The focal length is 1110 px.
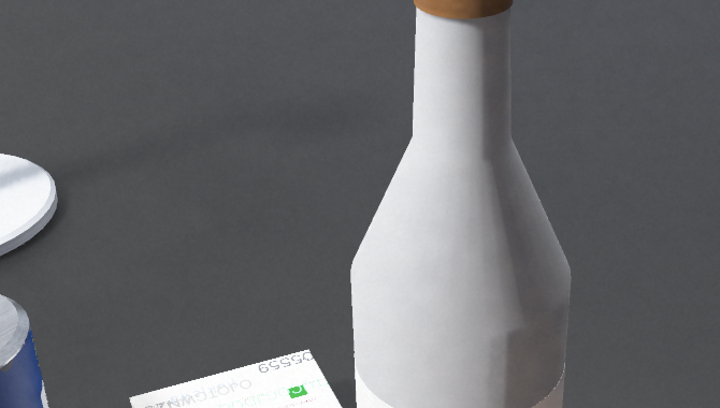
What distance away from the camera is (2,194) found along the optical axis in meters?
0.792

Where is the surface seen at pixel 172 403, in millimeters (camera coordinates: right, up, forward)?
(-95, -101, 568)

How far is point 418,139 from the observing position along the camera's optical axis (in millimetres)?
350

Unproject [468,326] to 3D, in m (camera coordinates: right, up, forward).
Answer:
(0.034, -0.039, 0.351)

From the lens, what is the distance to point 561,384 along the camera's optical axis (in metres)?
0.391

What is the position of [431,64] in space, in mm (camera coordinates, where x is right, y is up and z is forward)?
(22, 42, 333)

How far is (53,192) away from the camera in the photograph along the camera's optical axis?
796mm

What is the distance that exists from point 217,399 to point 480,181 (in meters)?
0.271

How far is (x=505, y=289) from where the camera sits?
0.351m

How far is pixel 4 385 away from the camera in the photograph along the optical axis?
1.579 feet

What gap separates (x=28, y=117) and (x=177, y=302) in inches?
12.49

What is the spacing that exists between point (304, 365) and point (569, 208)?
0.268m

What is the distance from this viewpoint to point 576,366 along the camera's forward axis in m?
0.626

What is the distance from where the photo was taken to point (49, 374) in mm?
639

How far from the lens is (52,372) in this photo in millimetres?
641

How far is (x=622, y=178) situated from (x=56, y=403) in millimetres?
427
